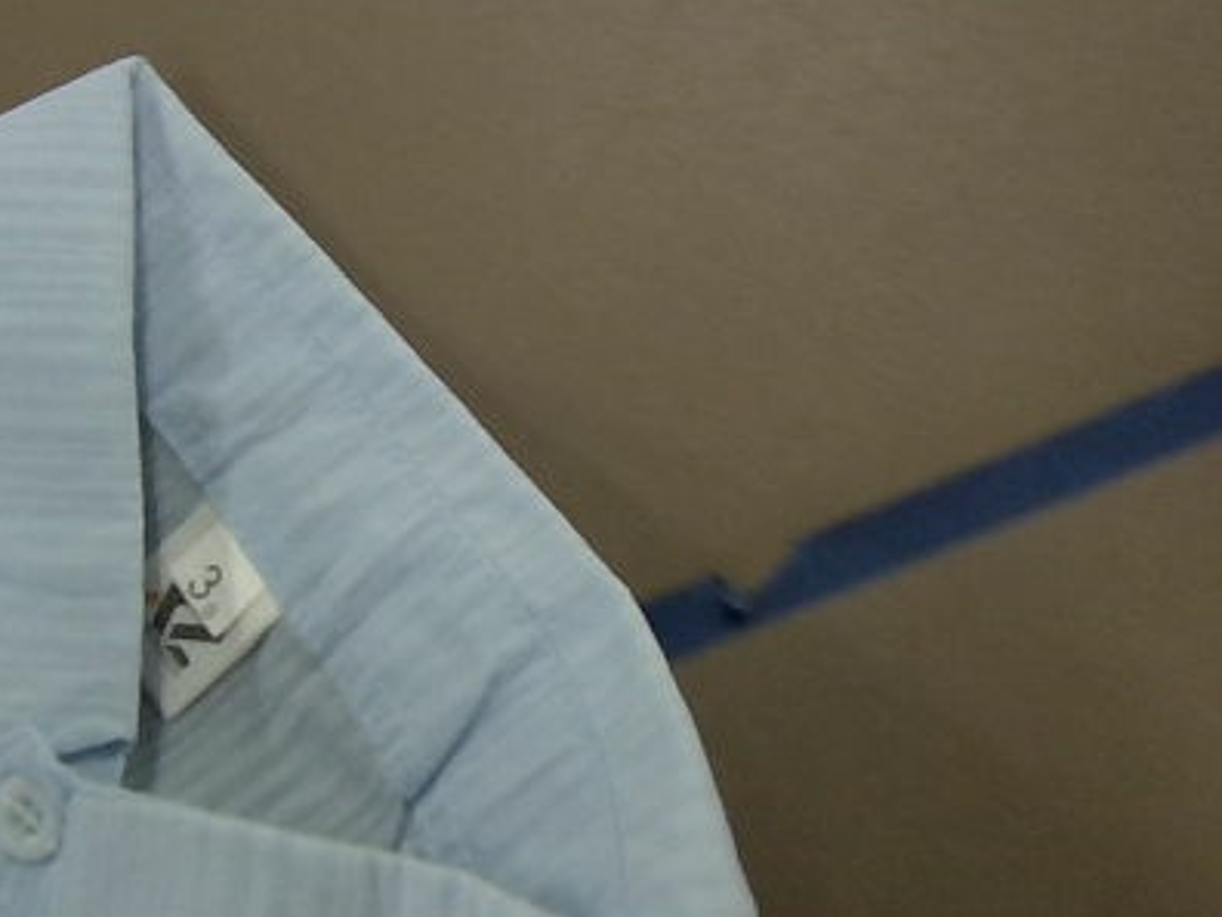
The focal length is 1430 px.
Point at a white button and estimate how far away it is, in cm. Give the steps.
Position in the image: (23, 819)
Endpoints: (23, 776), (23, 859)
Span in the image = 859 - 776 = 83 px
Physical span: about 1.2 cm
Depth = focal length * physical span / span in the image = 1430 * 1.2 / 83 = 20.7 cm
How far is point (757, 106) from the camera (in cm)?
23.2
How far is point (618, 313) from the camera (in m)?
0.227
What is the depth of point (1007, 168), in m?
0.219
